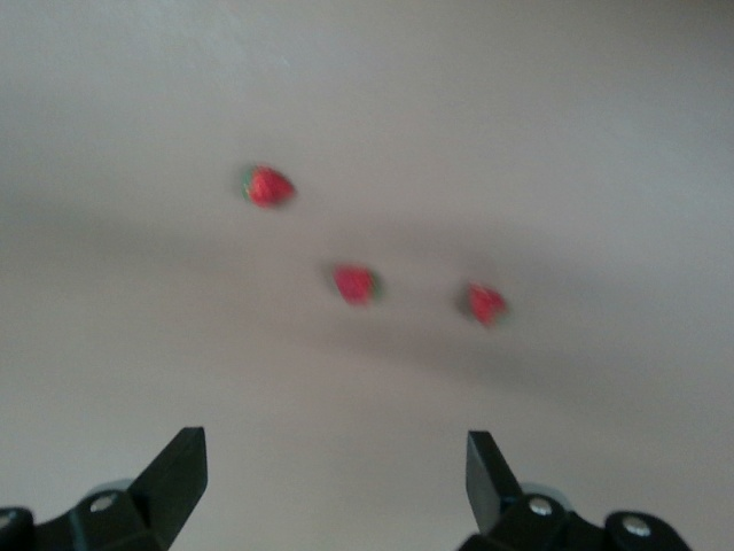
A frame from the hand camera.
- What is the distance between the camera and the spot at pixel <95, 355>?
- 41.4 cm.
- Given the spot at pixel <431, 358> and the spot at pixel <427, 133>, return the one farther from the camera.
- The spot at pixel <431, 358>.
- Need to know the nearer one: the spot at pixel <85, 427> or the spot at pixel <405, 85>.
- The spot at pixel <405, 85>.
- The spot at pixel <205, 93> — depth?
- 34.3 cm.
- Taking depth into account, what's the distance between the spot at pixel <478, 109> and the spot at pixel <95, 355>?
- 40.5 cm.
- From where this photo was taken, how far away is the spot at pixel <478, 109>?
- 34.7 cm.
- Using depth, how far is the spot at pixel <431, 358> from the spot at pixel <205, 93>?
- 29.6 cm.
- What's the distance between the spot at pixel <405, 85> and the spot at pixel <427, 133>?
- 4.0 cm.
